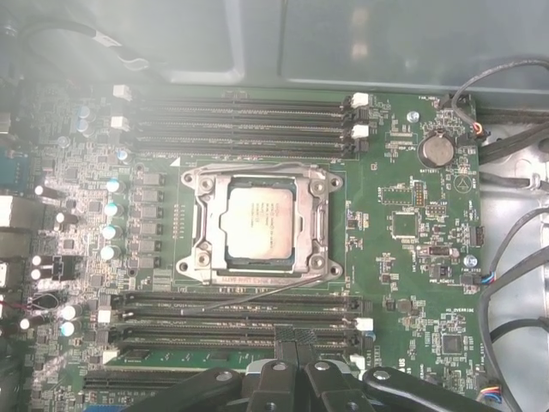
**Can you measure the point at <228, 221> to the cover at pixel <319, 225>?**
around 5.6 centimetres

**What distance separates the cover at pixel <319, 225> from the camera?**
around 21.0 centimetres

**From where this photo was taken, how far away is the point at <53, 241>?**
around 21.1 centimetres

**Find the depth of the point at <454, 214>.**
around 22.0 centimetres

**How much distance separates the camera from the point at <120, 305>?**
around 19.5 centimetres

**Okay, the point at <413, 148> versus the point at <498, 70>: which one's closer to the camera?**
the point at <498, 70>

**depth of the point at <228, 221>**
around 20.9 centimetres

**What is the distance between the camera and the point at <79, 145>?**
around 21.8 centimetres

